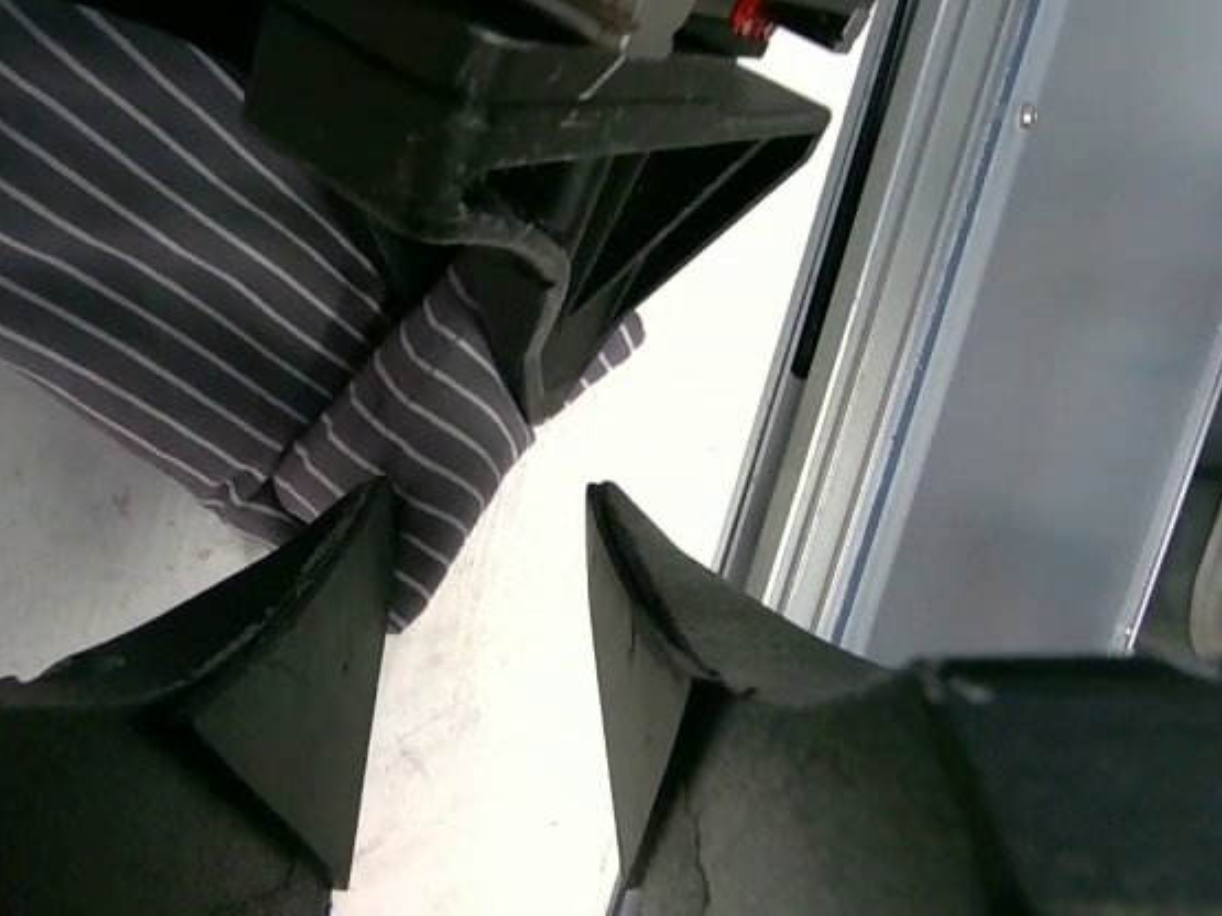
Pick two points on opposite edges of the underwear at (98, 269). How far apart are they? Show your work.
Actual size ≈ 6.0 cm
Endpoints: (27, 374), (229, 78)
Size in pixels = √((229 - 27)² + (374 - 78)²) = 358 px
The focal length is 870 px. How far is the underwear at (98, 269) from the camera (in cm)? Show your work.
Distance = focal length · actual size / size in pixels = 870 · 6.0 / 358 = 14.6 cm
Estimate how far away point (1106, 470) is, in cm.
54.4
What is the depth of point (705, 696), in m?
0.06
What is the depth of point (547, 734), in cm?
25.5
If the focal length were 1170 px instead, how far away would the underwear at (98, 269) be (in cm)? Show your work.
Distance = focal length · actual size / size in pixels = 1170 · 6.0 / 358 = 19.6 cm
